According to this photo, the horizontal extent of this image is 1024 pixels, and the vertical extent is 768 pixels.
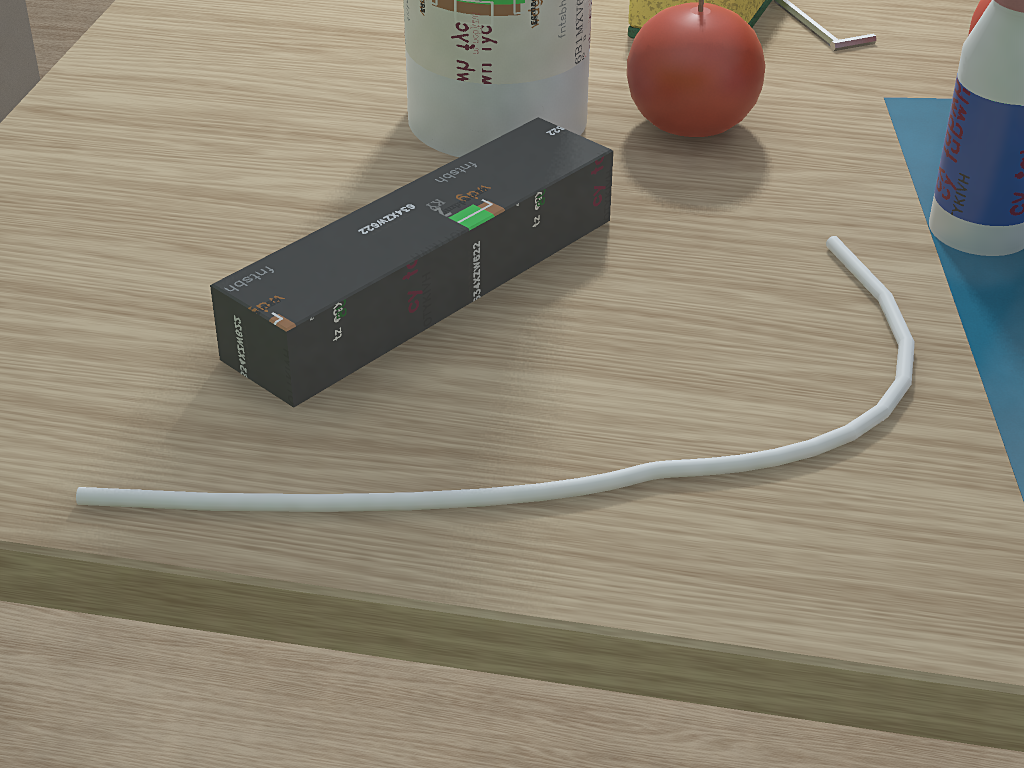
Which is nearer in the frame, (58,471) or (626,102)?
(58,471)

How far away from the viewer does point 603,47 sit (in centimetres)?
84.7

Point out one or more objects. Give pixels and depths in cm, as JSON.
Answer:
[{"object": "hex key", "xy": [823, 32], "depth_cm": 85.3}]

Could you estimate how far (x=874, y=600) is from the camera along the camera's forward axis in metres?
0.522

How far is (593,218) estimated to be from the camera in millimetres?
696

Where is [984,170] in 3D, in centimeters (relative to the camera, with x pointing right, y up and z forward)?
(19.6, 8.9, 66.4)

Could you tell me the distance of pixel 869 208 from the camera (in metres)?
0.718

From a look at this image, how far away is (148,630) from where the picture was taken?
5.603ft

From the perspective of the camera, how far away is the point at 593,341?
635 millimetres

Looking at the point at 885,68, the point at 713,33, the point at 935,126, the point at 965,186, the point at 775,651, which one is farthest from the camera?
the point at 885,68

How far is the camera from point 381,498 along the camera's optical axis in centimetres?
55.1

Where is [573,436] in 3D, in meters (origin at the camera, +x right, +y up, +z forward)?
(0.023, -0.019, 0.588)

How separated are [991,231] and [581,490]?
240 millimetres

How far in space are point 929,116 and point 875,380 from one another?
225mm

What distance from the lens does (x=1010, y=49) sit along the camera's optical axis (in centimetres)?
63.5

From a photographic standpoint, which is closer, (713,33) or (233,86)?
(713,33)

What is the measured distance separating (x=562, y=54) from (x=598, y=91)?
81mm

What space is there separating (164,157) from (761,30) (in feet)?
1.086
